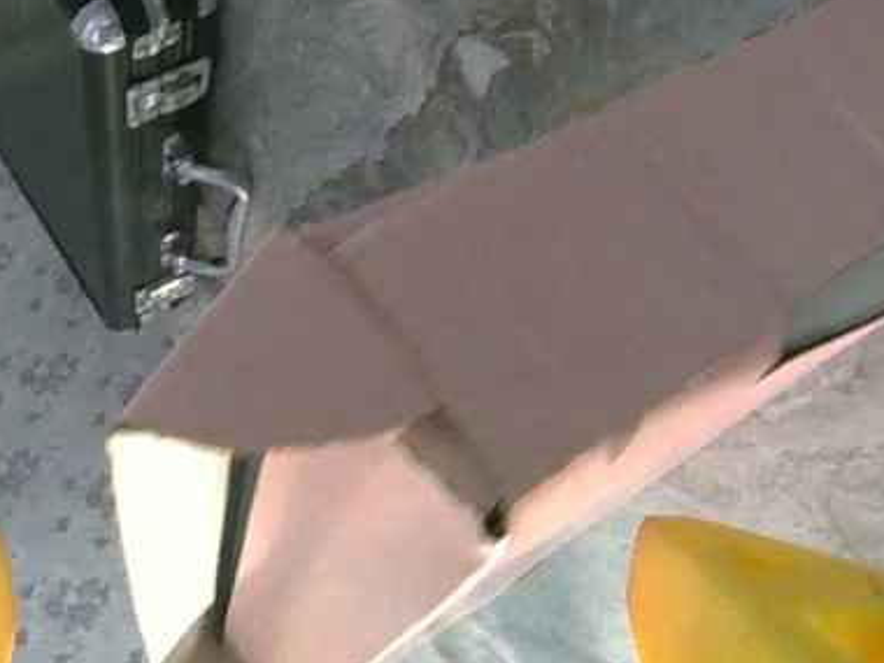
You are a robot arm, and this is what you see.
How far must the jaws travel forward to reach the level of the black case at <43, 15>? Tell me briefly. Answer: Along the tool axis, the black case at <43, 15> sits beyond the tool tip by 12.7in.
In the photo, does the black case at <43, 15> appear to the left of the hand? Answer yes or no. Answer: yes
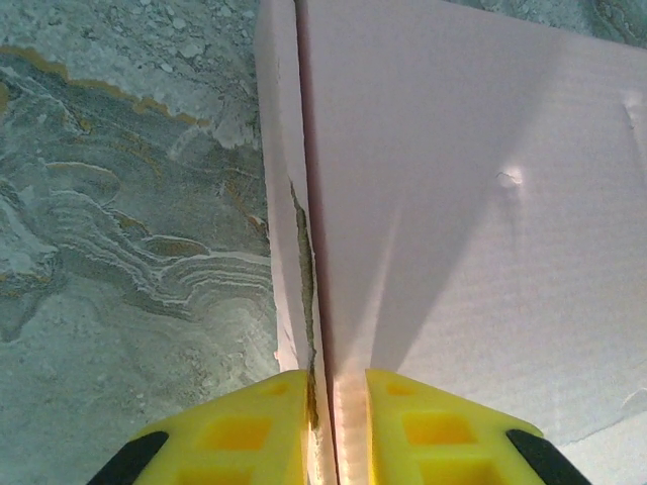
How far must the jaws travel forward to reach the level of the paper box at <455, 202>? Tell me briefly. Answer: Along the tool axis, the paper box at <455, 202> sits beyond the tool tip by 1.6in.
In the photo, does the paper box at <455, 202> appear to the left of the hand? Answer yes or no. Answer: no
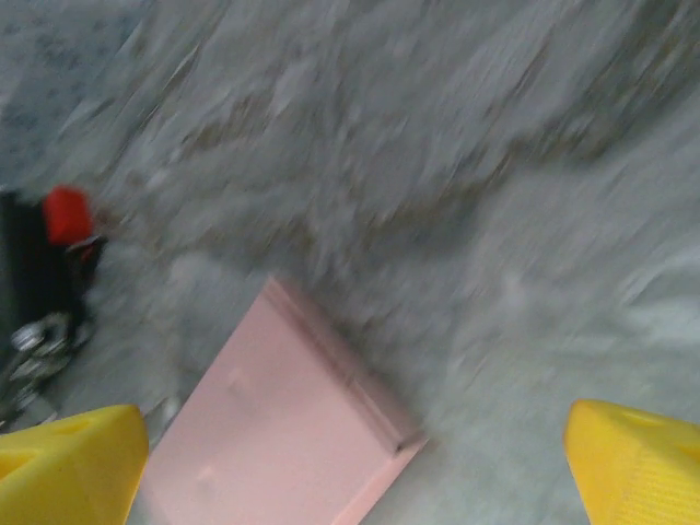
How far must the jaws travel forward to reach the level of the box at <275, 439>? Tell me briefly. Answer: Along the tool axis, the box at <275, 439> sits beyond the tool tip by 4.7in.
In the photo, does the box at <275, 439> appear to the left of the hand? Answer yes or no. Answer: yes
